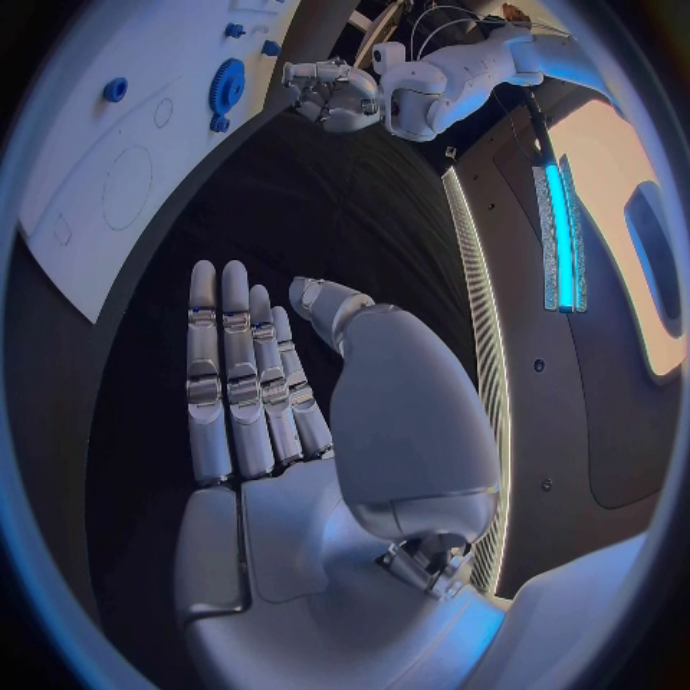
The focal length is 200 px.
- Is the spot at 498,374 nearer to the camera than the spot at 270,144, or the other way round? Reply in plain English.
- The spot at 270,144 sits closer.
- How much distance separates the camera from the spot at 439,259 in millimetres? Reply in plain English.
- Roughly 1191 mm from the viewpoint.
- In this photo, does the spot at 408,288 lie less than 2000 mm from the point the shot was taken from? Yes or no?
- yes
- Tell me the distance from the viewpoint to the spot at 306,140. Report lengths in millimetres. Reply in plain English.
- It's about 839 mm away.
- Where along the depth axis is the spot at 414,229, counting from the camera in millimetres? Reply in plain English.
- 1125 mm, roughly.
- Find the distance between the spot at 453,220 and the camera. Report lengths in millimetres. Reply in plain English.
- About 1637 mm.
- How far off is the spot at 408,288 from the spot at 414,229 in millimetres? Reply in plain English.
- 446 mm
